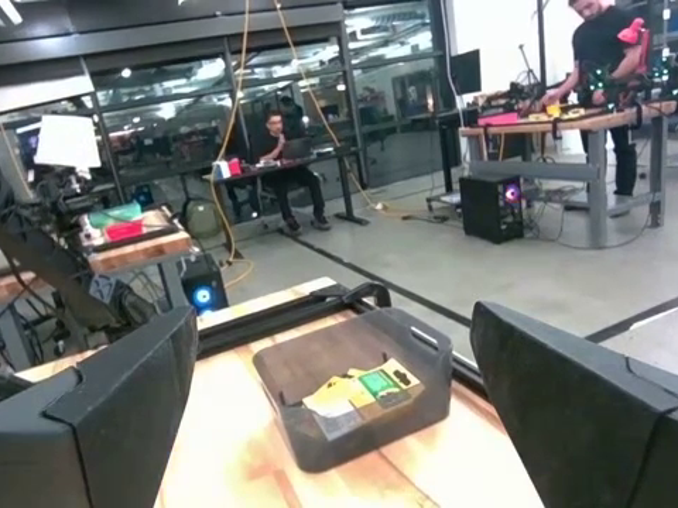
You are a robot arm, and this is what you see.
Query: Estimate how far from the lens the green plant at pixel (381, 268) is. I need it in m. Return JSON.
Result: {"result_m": null}
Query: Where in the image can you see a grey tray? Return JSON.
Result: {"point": [328, 353]}
